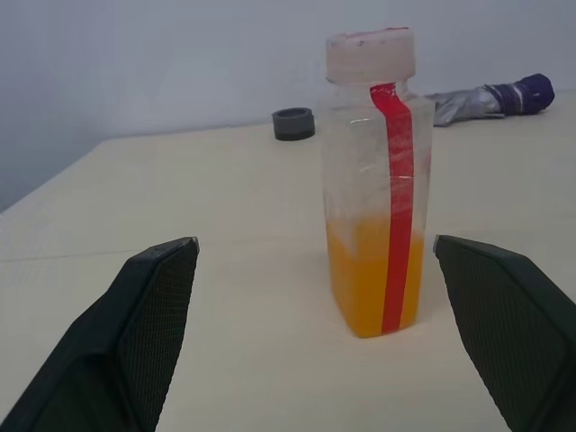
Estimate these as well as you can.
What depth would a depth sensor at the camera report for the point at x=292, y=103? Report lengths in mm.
641 mm.
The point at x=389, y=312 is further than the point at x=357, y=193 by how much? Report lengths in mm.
36 mm.
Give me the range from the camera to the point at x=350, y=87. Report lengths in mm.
155 mm.
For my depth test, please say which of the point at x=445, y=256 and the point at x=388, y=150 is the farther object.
The point at x=388, y=150.
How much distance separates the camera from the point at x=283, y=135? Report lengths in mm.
552 mm.
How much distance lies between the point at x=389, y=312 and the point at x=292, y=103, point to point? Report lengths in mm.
513 mm.
